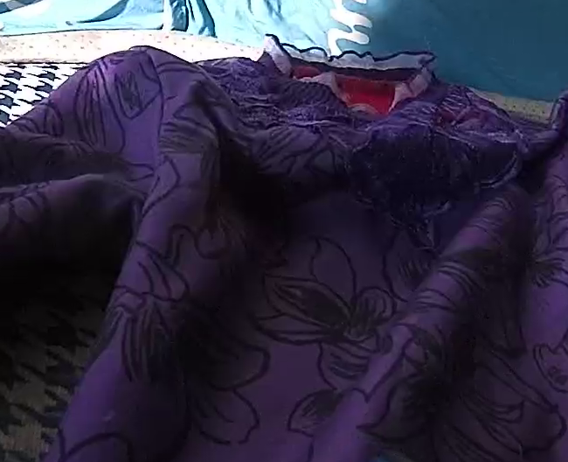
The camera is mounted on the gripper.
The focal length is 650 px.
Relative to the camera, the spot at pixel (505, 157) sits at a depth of 41 cm.
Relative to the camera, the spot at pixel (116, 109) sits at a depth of 37 cm.
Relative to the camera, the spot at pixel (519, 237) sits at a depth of 35 cm.
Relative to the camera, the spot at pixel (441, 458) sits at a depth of 21 cm.
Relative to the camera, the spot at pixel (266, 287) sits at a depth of 30 cm.
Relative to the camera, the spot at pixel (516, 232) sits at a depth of 36 cm.
